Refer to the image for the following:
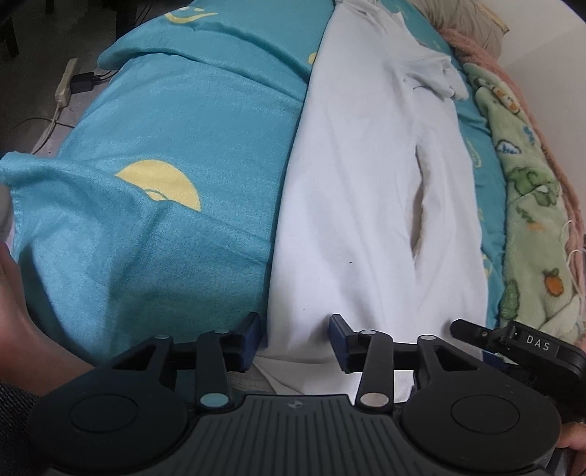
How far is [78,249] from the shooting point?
0.13m

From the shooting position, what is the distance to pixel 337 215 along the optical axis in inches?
7.23

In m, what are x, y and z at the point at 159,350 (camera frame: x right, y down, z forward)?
(-0.048, 0.033, 0.081)

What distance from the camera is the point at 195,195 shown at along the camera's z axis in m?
0.17

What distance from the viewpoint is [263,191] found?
18.9 cm

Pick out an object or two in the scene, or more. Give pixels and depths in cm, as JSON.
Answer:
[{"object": "shirt", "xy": [366, 205], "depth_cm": 20.3}, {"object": "blanket", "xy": [176, 121], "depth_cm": 17.1}]

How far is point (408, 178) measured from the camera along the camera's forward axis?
244 mm

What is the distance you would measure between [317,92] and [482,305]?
0.915 feet

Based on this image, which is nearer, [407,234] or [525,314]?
[407,234]

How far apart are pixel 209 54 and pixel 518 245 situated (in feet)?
1.89

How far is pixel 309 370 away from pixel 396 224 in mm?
133

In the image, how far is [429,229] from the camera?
0.757 feet

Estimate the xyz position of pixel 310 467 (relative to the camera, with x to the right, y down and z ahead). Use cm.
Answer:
(0.2, 4.0, 4.0)

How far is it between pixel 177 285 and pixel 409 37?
56.3 centimetres

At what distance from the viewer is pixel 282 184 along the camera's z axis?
0.20 metres

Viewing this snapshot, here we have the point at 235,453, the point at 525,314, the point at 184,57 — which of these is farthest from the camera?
the point at 525,314

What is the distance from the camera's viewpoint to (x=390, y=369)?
2.93 inches

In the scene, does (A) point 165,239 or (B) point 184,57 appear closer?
(A) point 165,239
